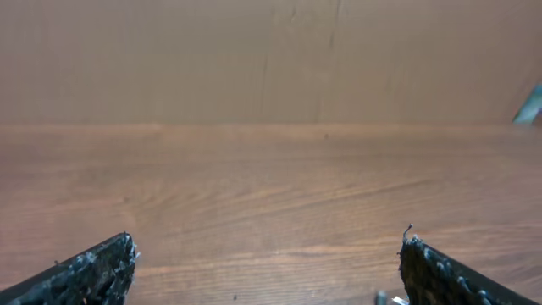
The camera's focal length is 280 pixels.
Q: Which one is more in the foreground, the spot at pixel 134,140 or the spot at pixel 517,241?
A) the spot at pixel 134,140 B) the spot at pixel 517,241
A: B
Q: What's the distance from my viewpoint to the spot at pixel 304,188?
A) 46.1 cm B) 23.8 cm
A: A
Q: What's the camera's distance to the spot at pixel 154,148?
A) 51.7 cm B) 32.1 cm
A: A
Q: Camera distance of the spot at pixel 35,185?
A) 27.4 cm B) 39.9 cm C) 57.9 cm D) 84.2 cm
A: B
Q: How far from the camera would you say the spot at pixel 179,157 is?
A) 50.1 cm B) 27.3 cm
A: A
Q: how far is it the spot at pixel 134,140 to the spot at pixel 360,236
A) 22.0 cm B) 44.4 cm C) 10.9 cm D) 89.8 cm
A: B
